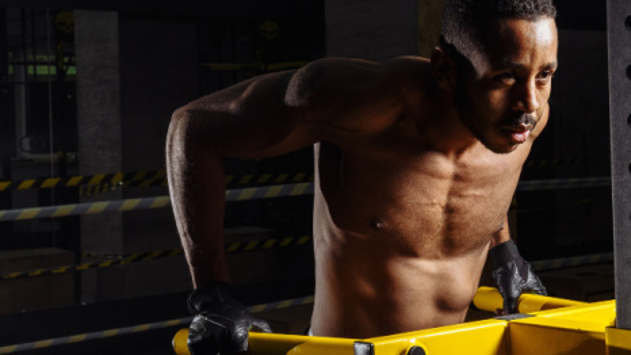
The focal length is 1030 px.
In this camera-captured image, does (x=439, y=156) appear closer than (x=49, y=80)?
Yes

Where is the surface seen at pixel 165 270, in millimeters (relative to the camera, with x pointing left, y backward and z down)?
(1155, -7988, 716)

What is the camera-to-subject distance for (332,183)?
2.20m

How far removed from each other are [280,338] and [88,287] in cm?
644

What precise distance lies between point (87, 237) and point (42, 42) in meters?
6.01

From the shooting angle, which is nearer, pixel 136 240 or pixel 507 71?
pixel 507 71

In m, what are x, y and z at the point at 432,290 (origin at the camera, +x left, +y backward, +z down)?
(-0.26, -2.26, 0.25)

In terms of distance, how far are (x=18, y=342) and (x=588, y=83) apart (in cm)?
683

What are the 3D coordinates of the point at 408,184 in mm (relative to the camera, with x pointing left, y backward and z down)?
(-192, -2142, 15)

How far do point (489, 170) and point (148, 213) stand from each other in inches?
235

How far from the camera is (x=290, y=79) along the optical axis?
2055 millimetres

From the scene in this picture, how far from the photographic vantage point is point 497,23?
1.79 m

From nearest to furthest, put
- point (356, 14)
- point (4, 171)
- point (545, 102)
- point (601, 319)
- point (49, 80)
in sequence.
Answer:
point (601, 319), point (545, 102), point (356, 14), point (49, 80), point (4, 171)

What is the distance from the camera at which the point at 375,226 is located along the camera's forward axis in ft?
7.09

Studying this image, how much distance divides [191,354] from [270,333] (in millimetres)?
184

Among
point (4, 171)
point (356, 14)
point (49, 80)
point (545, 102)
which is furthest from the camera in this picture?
point (4, 171)

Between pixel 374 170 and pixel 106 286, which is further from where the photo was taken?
pixel 106 286

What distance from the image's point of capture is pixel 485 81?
1837 millimetres

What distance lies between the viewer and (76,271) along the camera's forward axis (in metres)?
7.85

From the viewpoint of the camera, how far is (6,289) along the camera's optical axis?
649 centimetres

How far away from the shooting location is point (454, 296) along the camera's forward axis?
91.2 inches

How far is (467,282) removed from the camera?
235cm

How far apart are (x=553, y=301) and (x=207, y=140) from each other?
2.56 ft
